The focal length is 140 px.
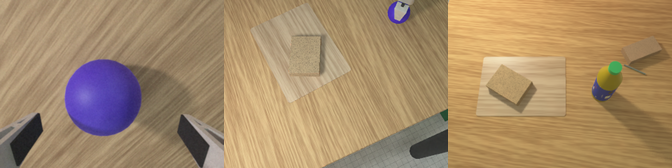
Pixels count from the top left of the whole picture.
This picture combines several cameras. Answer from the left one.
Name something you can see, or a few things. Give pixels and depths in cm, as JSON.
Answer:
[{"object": "ball", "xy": [102, 97], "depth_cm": 9.3}]

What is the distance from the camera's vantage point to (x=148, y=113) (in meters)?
0.174

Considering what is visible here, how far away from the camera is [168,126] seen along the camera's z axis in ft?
0.596

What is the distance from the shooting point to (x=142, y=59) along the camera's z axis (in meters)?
0.150

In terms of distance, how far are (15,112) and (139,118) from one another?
0.485 feet

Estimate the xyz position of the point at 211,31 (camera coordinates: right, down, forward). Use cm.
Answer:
(10.2, -5.4, 14.4)

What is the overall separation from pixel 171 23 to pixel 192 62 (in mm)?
49

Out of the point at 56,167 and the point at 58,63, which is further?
the point at 56,167

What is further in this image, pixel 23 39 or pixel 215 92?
pixel 215 92

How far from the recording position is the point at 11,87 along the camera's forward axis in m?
0.154

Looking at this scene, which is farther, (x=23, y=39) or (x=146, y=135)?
(x=146, y=135)

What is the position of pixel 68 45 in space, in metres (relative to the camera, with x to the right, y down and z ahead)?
(-0.044, -0.039, 0.142)

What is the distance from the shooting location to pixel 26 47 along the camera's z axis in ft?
0.461

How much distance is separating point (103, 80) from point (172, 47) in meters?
0.094

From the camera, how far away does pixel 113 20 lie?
0.446 feet

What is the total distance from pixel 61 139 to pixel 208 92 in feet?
0.628

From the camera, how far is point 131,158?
0.197 meters

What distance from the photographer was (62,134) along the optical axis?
0.584 feet
